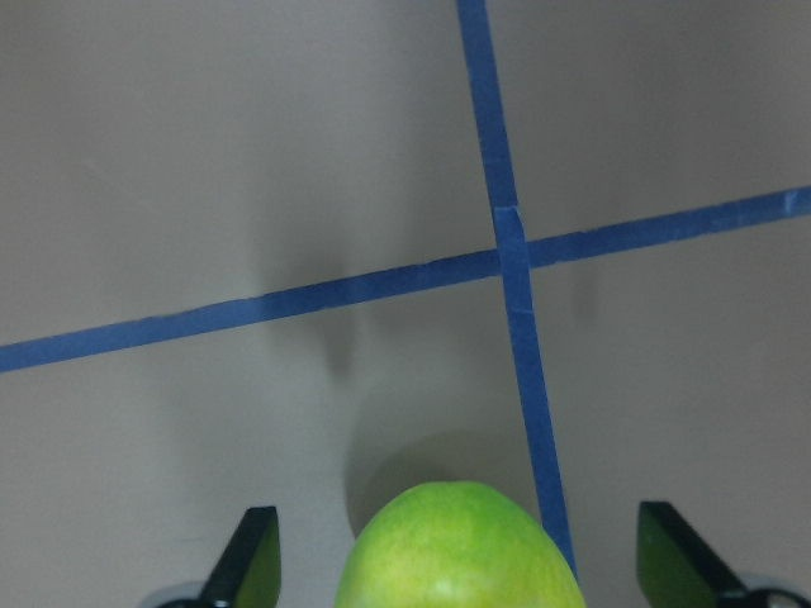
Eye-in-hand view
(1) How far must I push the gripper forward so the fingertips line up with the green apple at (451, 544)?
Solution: 0.017m
